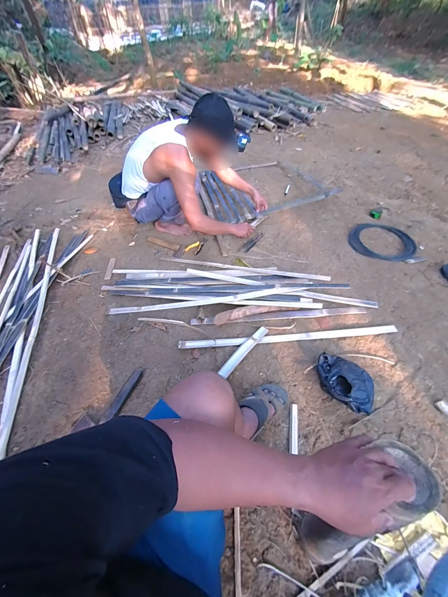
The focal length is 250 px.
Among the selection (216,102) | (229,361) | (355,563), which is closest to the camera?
(355,563)

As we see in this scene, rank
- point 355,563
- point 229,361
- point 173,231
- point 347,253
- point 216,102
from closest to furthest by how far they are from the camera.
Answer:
point 355,563 < point 229,361 < point 216,102 < point 347,253 < point 173,231

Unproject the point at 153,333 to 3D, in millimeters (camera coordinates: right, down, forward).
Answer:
(-298, 151, 1069)

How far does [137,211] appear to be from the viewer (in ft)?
4.626

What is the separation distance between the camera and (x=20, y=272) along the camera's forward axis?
133.8cm

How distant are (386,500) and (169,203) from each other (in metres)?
1.370

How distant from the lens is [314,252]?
1418mm

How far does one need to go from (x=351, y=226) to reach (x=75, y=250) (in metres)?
1.672

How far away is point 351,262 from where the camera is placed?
4.492 ft

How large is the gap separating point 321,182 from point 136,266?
62.60 inches

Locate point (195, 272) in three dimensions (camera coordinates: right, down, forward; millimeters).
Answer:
(-143, -133, 1271)

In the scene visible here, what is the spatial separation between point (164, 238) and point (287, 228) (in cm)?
77.8

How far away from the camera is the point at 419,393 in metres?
0.886

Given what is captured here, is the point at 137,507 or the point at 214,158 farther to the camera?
the point at 214,158

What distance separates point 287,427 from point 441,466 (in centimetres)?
45.0

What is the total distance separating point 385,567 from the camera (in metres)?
0.599

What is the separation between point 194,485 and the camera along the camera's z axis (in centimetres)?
29.4

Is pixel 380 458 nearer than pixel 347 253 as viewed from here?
Yes

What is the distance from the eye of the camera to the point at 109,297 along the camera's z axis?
3.971 ft

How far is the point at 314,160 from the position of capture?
2409mm

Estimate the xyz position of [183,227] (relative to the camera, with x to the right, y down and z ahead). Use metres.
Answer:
(-0.252, -0.447, 1.582)

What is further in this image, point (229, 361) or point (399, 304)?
point (399, 304)

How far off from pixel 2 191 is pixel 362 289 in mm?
2744
